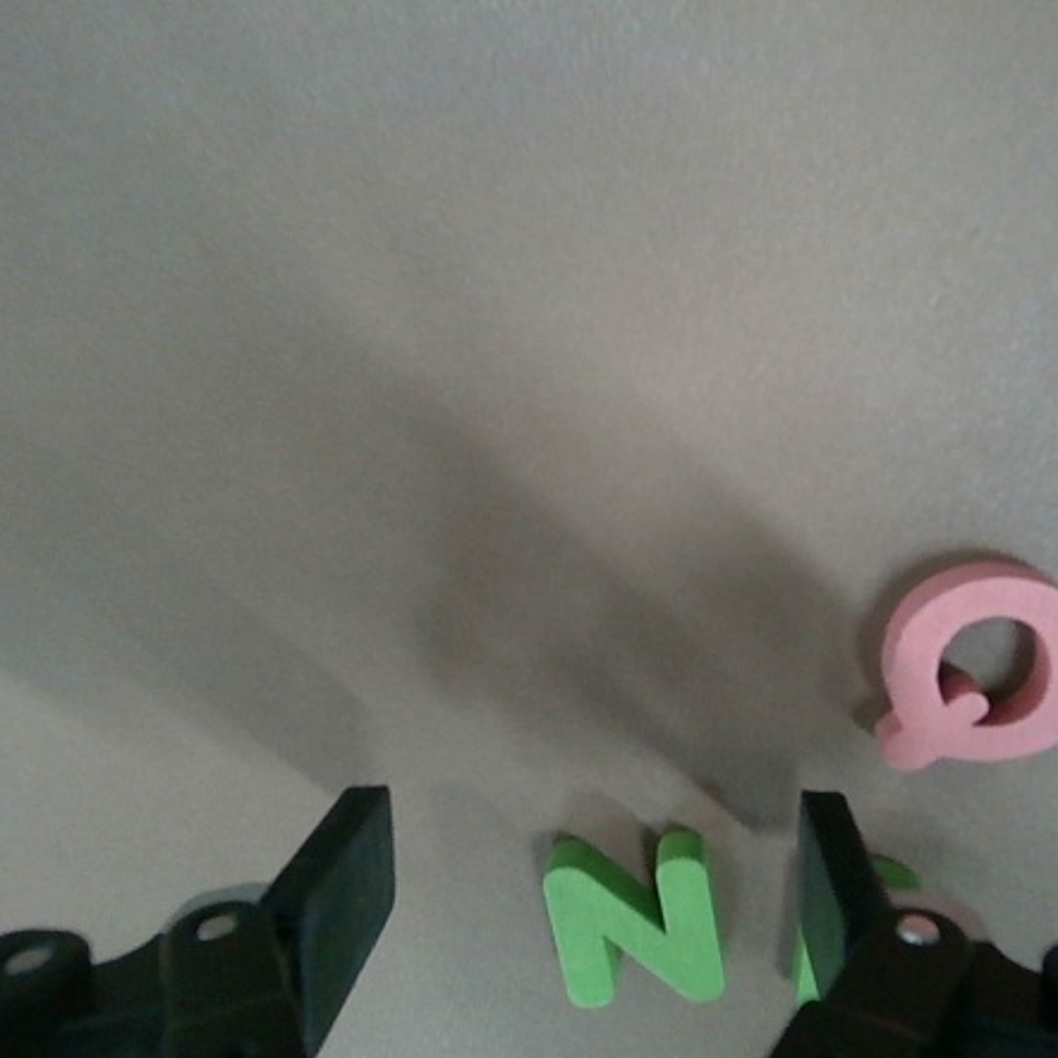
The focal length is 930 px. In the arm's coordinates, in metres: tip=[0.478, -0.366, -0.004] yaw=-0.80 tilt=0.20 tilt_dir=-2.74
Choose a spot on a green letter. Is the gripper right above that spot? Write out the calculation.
Green letter: at (604, 913)
Spot straight below the gripper: (593, 861)
Gap right in the image ≈ 0.002 m
Gap up in the image ≈ -0.009 m
Image right, in the arm's axes = (cos(yaw), sin(yaw)) = (cos(-0.80), sin(-0.80)) = (0.697, -0.717)
Image up, in the arm's axes = (-sin(yaw), cos(yaw)) = (0.717, 0.697)
Move = gap right × image right + gap up × image up = 0.002 × (0.697, -0.717) + (-0.009) × (0.717, 0.697) = (-0.005, -0.008) m
Target = tip + move = (0.478, -0.366) + (-0.005, -0.008) = (0.473, -0.374) m
Distance to move = √((-0.005)² + (-0.008)²) = 0.009 m
Lined up (within 0.02 m)? 0.009 < 0.02, so yes
